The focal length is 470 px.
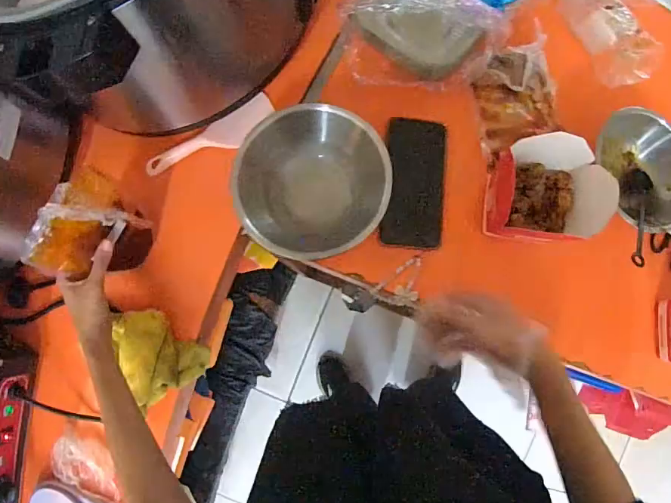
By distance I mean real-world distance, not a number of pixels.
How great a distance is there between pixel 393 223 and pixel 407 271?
2.39 inches

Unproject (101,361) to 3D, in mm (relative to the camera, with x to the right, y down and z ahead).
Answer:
(-250, 110, 434)

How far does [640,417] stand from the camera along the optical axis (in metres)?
0.970

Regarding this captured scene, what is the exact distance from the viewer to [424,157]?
567 millimetres

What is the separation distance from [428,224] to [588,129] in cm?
26.7

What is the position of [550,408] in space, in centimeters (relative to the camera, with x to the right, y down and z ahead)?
(19.8, 14.8, 38.5)

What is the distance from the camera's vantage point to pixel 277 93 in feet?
1.967

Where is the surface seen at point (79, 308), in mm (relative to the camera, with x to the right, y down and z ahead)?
(-285, 58, 453)

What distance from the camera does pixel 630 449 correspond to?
4.113ft

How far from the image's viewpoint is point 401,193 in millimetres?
564

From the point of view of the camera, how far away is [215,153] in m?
0.562

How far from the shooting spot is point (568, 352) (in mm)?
538

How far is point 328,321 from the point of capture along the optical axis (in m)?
1.379

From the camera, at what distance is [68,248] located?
18.36 inches
